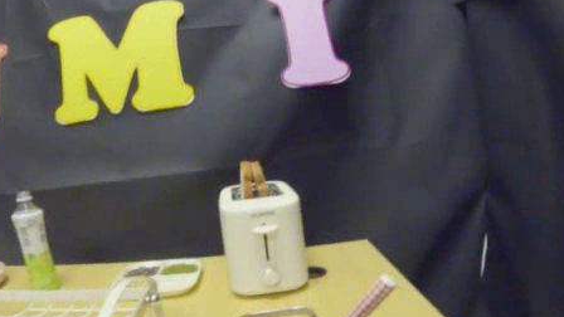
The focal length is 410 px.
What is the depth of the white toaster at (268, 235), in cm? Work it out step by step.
Real size ≈ 12.4 cm
Endpoints: (221, 241), (304, 231)
Apparent size = √((304 − 221)² + (241 − 231)²) = 84 px
Distance from the camera = focal length × real size / apparent size = 410 × 12.4 / 84 = 60.5 cm
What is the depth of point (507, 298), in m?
0.782
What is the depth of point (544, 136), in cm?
60.5
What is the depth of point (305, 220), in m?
0.901
